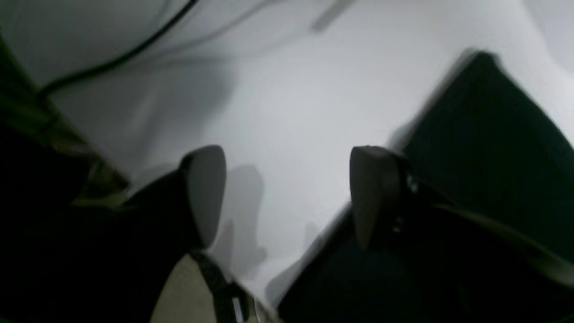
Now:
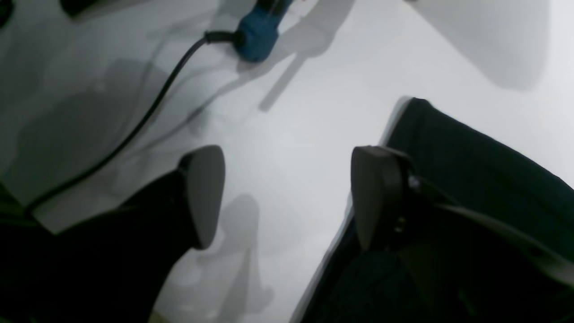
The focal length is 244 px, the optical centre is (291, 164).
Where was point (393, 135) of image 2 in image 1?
[448, 90]
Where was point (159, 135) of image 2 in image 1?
[190, 39]
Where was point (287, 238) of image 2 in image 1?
[318, 177]
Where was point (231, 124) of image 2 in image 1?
[274, 42]
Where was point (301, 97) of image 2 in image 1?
[356, 27]
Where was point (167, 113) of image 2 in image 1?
[202, 15]
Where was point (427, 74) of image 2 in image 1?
[498, 30]
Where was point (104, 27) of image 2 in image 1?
out of view
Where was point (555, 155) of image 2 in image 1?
out of view
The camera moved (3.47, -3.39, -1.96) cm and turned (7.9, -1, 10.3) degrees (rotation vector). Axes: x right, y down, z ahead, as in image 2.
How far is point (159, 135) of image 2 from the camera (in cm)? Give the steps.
Match in image 1: (190, 39)
Lens distortion: small
With the camera's turn undone = (190, 39) rotated by (-7.9, 1, -10.3) degrees = (184, 97)
Disparity in y = 97 - 135 = -38 px
Pixels from centre = 97 - 164 = -67 px
Depth = (focal length * move down - pixels from centre * move ahead) / disparity = (244 * (-3.39) - (-67) * (-1.96)) / (-38) = (-827.16 - 131.32) / (-38) = -958.48 / (-38) = 25.2 cm
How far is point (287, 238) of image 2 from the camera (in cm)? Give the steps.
Match in image 1: (318, 177)
Lens distortion: small
With the camera's turn undone = (318, 177) rotated by (-7.9, 1, -10.3) degrees = (328, 206)
Disparity in x = 328 - 287 = 41 px
Pixels from centre = 328 - 291 = 37 px
Depth = (focal length * move right - pixels from centre * move ahead) / disparity = (244 * 3.47 - 37 * (-1.96)) / 41 = (846.68 - (-72.52)) / 41 = 919.2 / 41 = 22.4 cm
